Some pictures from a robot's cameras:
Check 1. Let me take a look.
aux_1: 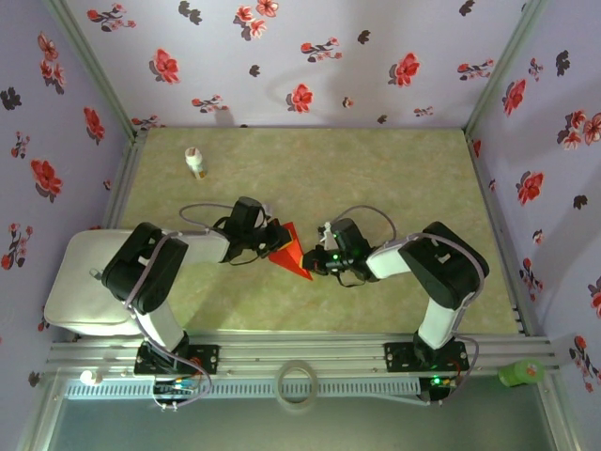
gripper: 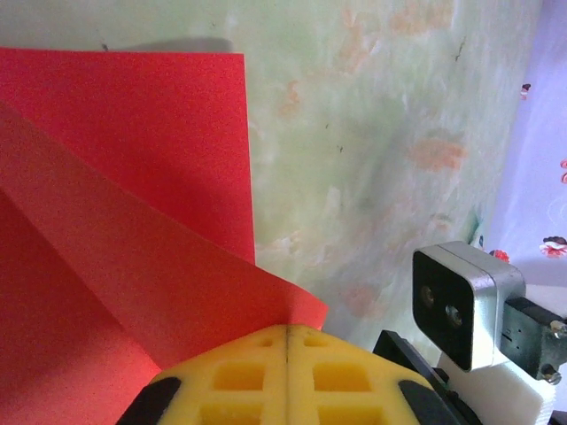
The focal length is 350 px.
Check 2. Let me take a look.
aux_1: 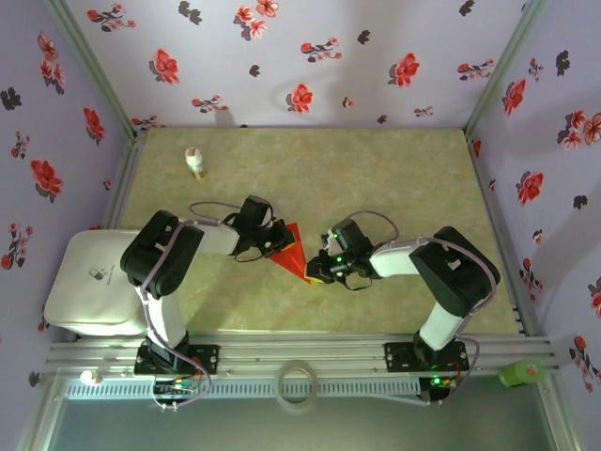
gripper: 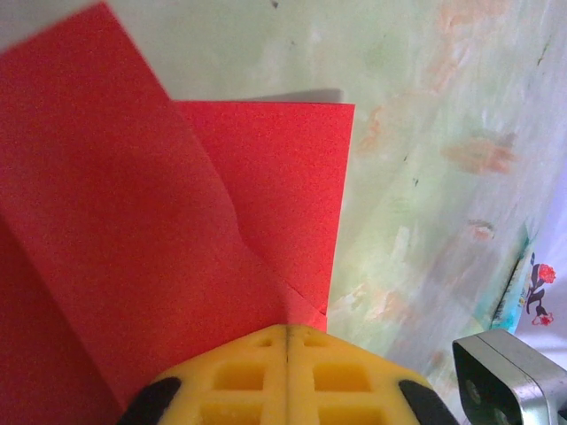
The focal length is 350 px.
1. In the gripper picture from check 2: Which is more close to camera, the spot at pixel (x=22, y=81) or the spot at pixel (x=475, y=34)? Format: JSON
{"value": "spot at pixel (x=22, y=81)"}
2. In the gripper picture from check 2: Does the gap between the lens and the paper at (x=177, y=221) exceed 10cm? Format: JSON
{"value": false}
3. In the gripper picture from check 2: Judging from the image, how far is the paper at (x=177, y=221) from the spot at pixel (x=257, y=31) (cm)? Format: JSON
{"value_cm": 3.7}
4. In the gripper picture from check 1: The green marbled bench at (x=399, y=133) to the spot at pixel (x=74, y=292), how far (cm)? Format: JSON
{"value_cm": 18.9}
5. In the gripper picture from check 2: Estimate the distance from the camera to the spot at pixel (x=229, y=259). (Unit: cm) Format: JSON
{"value_cm": 7.2}
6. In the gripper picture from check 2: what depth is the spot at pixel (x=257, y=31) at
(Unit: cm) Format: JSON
{"value_cm": 6.3}
